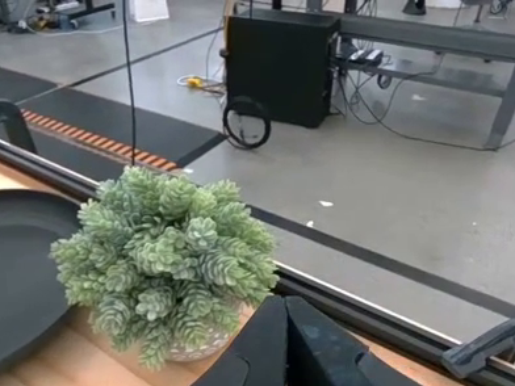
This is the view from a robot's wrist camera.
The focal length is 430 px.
To center on the plant ball at column 168, row 263, the arm must translate left.
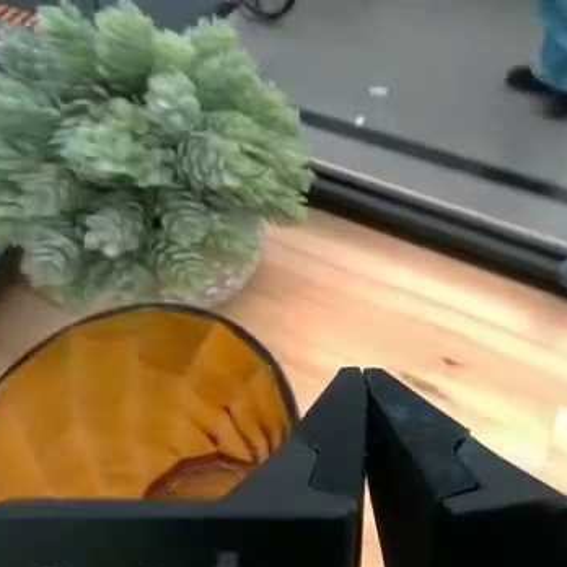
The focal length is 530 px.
To center on the black frame rail at column 515, row 245, the arm must translate right.
